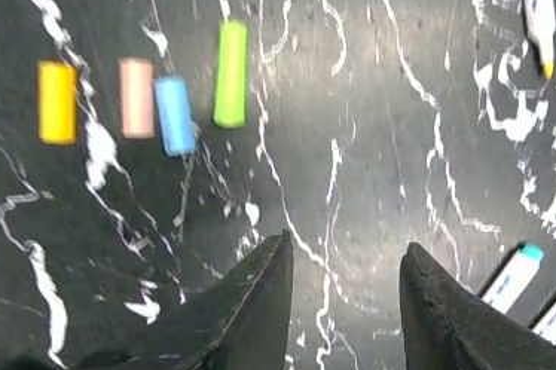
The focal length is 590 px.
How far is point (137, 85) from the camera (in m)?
0.23
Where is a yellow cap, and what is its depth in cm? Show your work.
Pixel: (55, 76)
Endpoints: (57, 63), (57, 143)
Span in pixels = 143 − 63 = 80 px
True span ≈ 3.2 cm
Depth = focal length × true span ÷ span in pixels = 590 × 3.2 ÷ 80 = 23.6 cm
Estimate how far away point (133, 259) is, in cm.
25.1
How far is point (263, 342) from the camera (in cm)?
10.4
